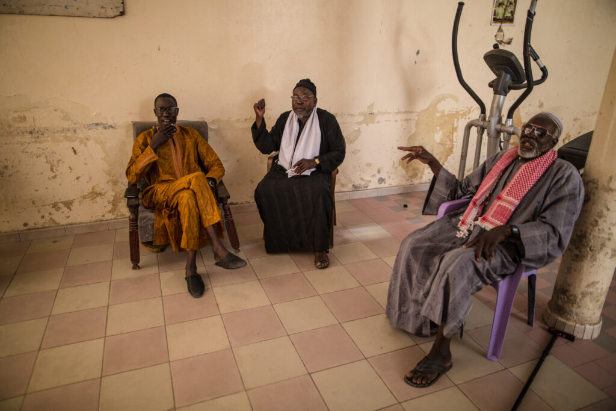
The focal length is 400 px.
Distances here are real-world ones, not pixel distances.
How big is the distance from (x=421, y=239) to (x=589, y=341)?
44.6 inches

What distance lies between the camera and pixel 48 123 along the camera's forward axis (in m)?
3.22

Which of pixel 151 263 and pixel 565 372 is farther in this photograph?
pixel 151 263

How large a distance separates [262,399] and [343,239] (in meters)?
1.86

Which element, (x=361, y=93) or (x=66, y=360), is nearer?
(x=66, y=360)

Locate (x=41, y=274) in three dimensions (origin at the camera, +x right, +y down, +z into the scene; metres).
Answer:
(-1.93, 0.50, 2.90)

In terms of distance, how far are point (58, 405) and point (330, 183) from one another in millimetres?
2254

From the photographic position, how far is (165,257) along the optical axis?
10.4 feet

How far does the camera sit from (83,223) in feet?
11.8

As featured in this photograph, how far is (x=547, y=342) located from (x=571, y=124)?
3.97 meters

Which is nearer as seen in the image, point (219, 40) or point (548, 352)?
point (548, 352)

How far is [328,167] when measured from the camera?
3.19 metres

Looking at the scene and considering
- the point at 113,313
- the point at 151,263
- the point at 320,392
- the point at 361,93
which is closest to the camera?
the point at 320,392

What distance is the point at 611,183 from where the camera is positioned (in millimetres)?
2057

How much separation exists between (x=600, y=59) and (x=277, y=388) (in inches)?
216

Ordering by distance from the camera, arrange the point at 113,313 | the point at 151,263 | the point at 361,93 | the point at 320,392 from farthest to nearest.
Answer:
the point at 361,93 → the point at 151,263 → the point at 113,313 → the point at 320,392

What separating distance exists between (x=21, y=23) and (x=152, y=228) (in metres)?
1.79

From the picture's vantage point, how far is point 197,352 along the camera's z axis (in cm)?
217

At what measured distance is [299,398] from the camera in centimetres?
189

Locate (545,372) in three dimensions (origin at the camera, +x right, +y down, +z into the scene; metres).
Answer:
(1.23, 0.86, 2.06)

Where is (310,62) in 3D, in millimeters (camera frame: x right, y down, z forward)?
(20, -1361, 3812)

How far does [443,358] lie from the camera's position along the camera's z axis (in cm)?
205

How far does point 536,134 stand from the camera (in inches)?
80.7
